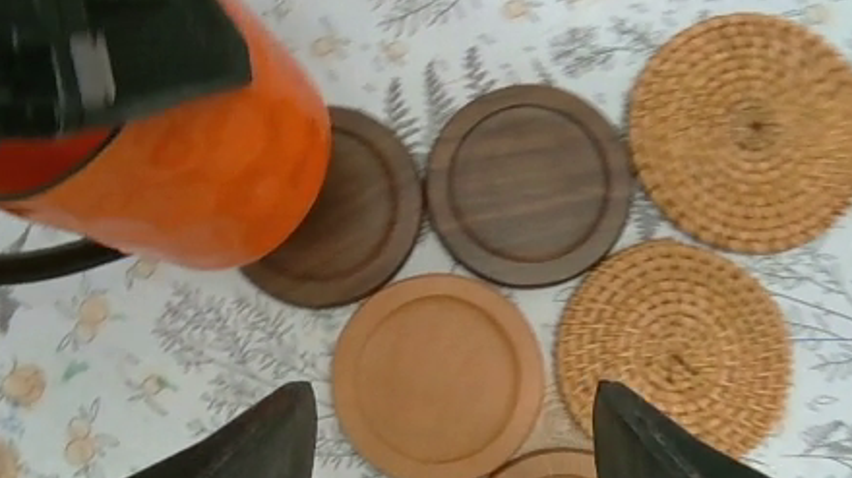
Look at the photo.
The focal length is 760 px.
Vertical direction of the orange-brown coaster located at 440,366 from the dark brown coaster located at 529,182 in the frame: down
Side of the gripper the dark brown coaster located at 529,182 is on (as seen in the image): right
